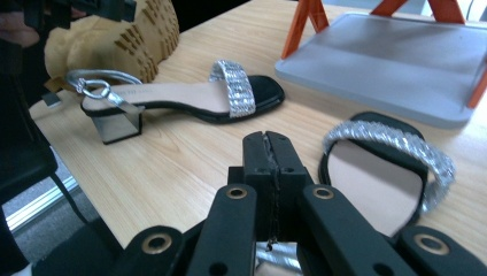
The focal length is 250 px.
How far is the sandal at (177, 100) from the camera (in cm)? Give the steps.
Real size ≈ 23.8 cm
Endpoints: (81, 107), (284, 93)
Size in the image = √((284 - 81)² + (107 - 93)²) = 203 px
Distance = focal length · real size / size in the image = 250 · 23.8 / 203 = 29.3 cm
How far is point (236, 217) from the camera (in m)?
0.059
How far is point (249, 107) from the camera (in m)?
0.293
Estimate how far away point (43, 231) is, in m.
0.973
